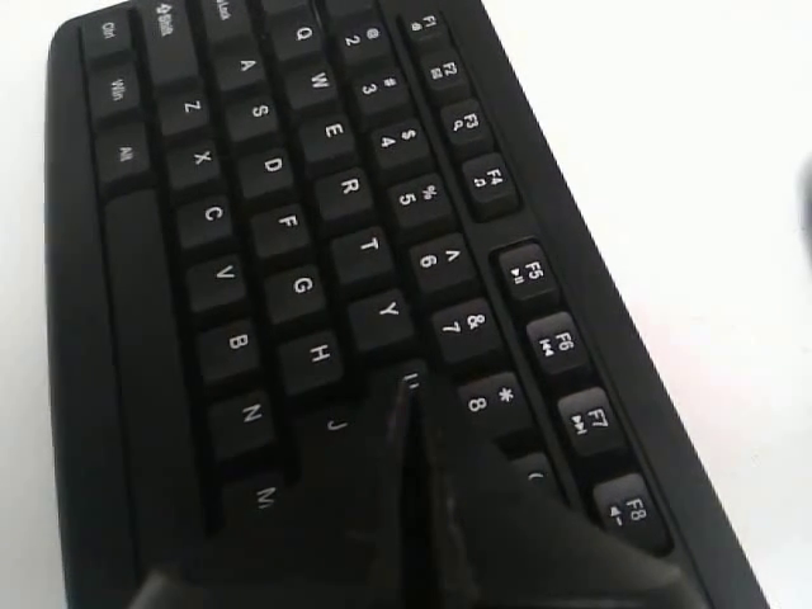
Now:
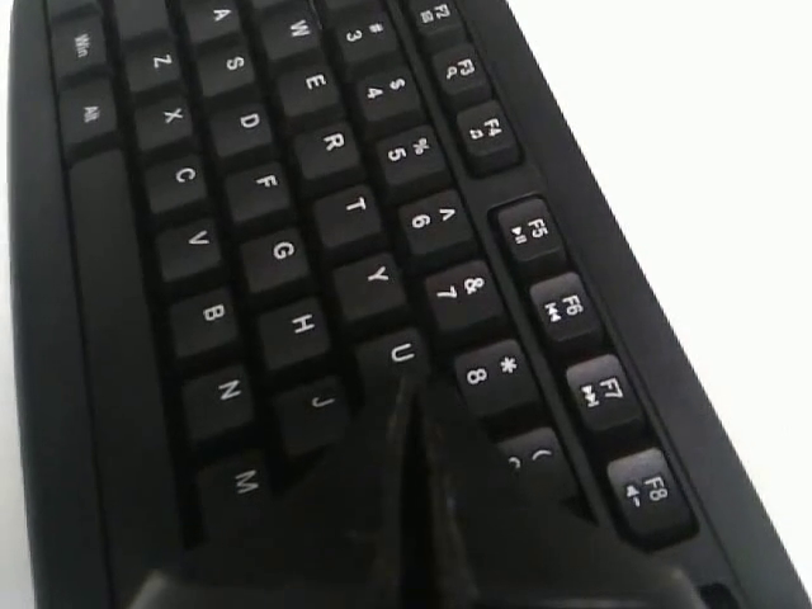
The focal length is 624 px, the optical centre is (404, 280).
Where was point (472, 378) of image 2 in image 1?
[473, 406]
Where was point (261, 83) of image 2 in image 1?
[284, 130]
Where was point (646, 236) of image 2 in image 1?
[632, 277]
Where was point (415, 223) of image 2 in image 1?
[423, 263]
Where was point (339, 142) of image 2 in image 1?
[355, 187]
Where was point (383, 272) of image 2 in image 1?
[394, 307]
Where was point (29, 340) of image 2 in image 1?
[66, 363]
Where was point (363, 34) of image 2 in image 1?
[378, 88]
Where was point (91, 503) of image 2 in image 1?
[124, 514]
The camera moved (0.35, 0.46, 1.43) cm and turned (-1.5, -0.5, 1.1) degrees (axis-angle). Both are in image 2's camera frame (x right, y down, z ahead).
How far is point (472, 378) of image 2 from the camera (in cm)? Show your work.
Same point in image 1: (473, 406)
Lens distortion: small
Corrected for the turn = (473, 406) rotated by (1.5, 0.5, -1.1) degrees = (480, 388)
Disparity in y = 388 - 378 = 10 px
Pixels from centre = 388 - 280 = 108 px
Depth = (focal length * move down - pixels from centre * move ahead) / disparity = (624 * 0.46 - 108 * 1.43) / 10 = (287.04 - 154.44) / 10 = 132.6 / 10 = 13.3 cm
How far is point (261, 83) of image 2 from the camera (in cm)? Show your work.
Same point in image 1: (284, 130)
Lens distortion: small
Corrected for the turn = (284, 130) rotated by (1.5, 0.5, -1.1) degrees = (286, 115)
Disparity in y = 115 - 83 = 32 px
Pixels from centre = 115 - 280 = -165 px
Depth = (focal length * move down - pixels from centre * move ahead) / disparity = (624 * 0.46 - (-165) * 1.43) / 32 = (287.04 - (-235.95)) / 32 = 522.99 / 32 = 16.3 cm
